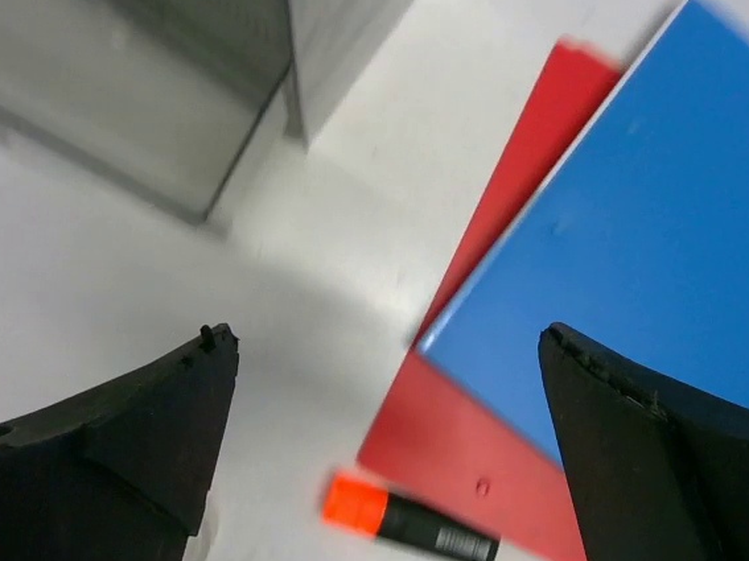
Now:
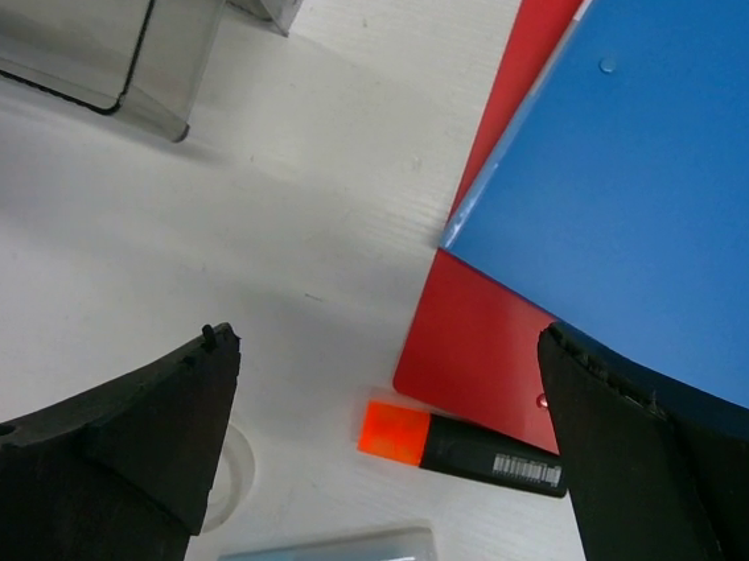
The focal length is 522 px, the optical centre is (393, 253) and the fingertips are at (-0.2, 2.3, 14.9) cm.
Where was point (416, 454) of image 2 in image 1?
[374, 525]
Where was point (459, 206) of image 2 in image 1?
[434, 319]
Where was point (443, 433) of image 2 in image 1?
[398, 510]
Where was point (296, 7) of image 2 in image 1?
[320, 129]
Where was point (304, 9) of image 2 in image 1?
[326, 132]
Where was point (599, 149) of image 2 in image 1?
[547, 293]
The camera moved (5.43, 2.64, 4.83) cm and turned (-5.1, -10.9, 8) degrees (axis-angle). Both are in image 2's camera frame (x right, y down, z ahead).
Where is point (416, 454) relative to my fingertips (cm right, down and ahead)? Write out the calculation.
Same point in image 1: (374, 525)
Lens distortion: small
With the camera's turn undone = (374, 525) rotated by (5.1, 10.9, -8) degrees = (507, 466)
Disparity in x = 507 - 416 = 91 px
Pixels from centre = 507 - 393 = 114 px
Depth = (focal length × move right - pixels from centre × move ahead) / disparity = (522 × 5.43 - 114 × 4.83) / 91 = (2834.46 - 550.62) / 91 = 2283.84 / 91 = 25.1 cm
Right of the camera = (x - centre x) × depth / focal length = (416 - 393) × 25.1 / 522 = 1.1 cm
Down from the camera = (y - centre y) × depth / focal length = (454 - 253) × 25.1 / 522 = 9.7 cm
Offset = (right, down, depth) - fingertips = (1.1, 9.7, 25.1) - (-0.2, 2.3, 14.9) = (1.3, 7.4, 10.2) cm
Between the fingers? no
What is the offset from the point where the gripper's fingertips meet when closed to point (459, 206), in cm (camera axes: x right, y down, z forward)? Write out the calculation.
Same point in image 1: (434, 319)
Lens distortion: small
With the camera's turn undone = (434, 319) rotated by (5.1, 10.9, -8) degrees = (542, 260)
Disparity in x = 542 - 459 = 83 px
Pixels from centre = 542 - 393 = 149 px
Depth = (focal length × move right - pixels from centre × move ahead) / disparity = (522 × 5.43 - 149 × 4.83) / 83 = (2834.46 - 719.67) / 83 = 2114.79 / 83 = 25.5 cm
Right of the camera = (x - centre x) × depth / focal length = (459 - 393) × 25.5 / 522 = 3.2 cm
Down from the camera = (y - centre y) × depth / focal length = (206 - 253) × 25.5 / 522 = -2.3 cm
Offset = (right, down, depth) - fingertips = (3.2, -2.3, 25.5) - (-0.2, 2.3, 14.9) = (3.4, -4.6, 10.6) cm
Between the fingers? no
